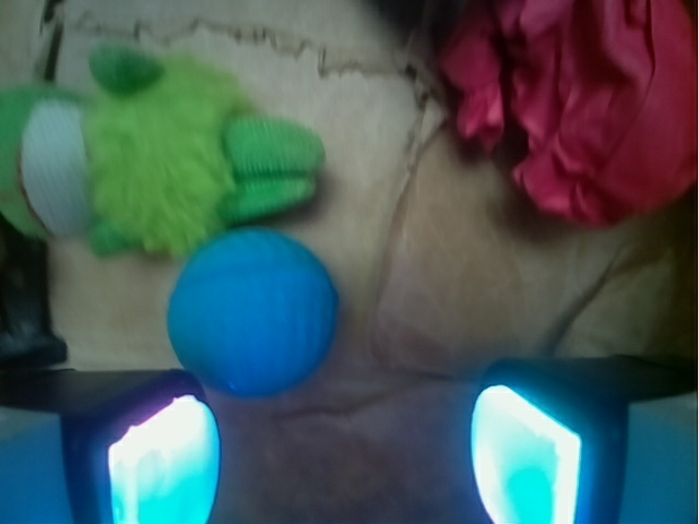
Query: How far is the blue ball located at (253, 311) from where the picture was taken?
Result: 0.08 m.
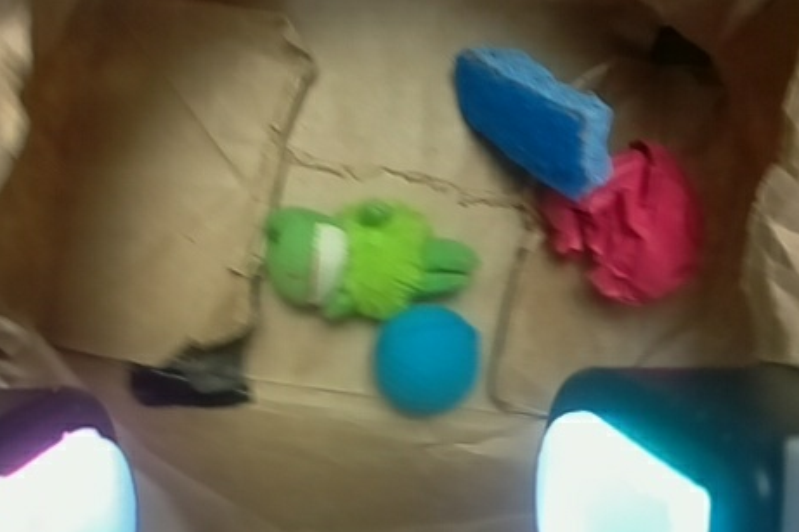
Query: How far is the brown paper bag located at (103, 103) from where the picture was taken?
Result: 0.24 m.
